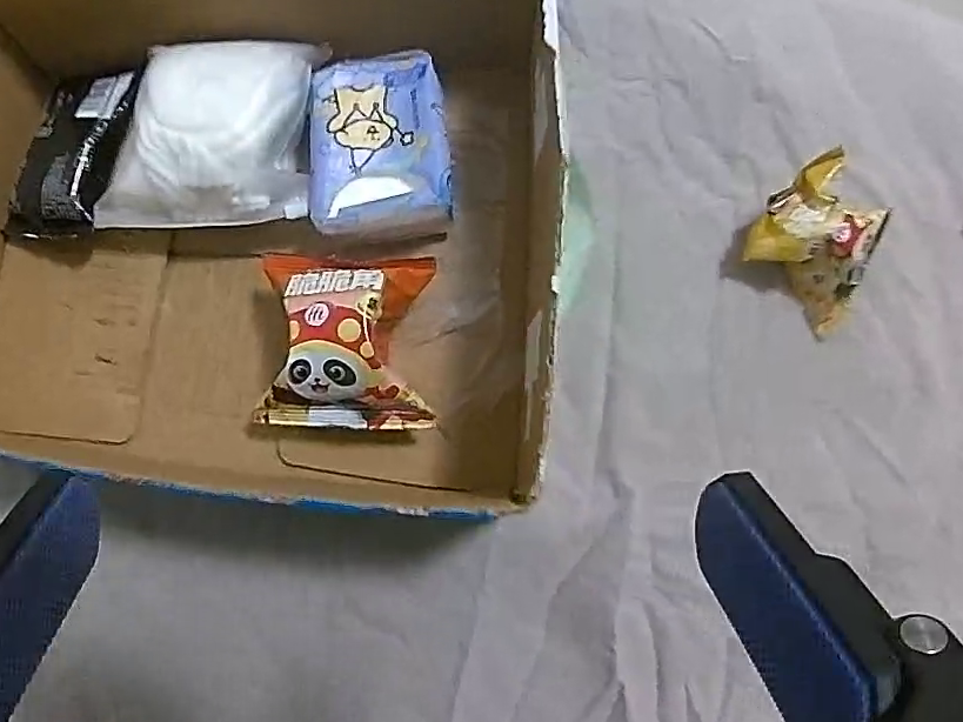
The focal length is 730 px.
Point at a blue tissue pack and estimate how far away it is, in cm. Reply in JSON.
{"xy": [378, 148], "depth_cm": 36.3}
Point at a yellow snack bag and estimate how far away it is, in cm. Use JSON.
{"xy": [818, 248], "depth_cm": 32.4}
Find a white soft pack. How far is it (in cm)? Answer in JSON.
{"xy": [219, 136], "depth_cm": 35.2}
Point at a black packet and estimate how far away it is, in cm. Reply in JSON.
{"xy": [66, 172], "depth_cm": 37.8}
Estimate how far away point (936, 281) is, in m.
0.339
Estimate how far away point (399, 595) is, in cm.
32.5
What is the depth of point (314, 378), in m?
0.314
